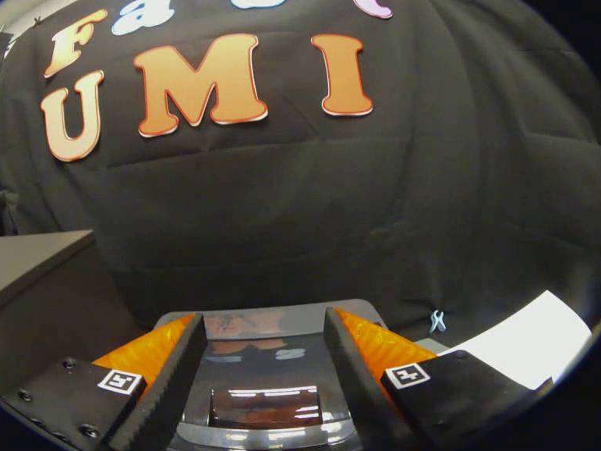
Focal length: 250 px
> the small pale clip located at 437,321 further than 56 cm from cam
Yes or no?
Yes.
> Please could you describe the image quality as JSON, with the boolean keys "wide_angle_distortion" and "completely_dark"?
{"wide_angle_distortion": true, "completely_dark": false}
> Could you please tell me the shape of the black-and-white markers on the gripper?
Square
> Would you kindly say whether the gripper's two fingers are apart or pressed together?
Apart, with the gripper open
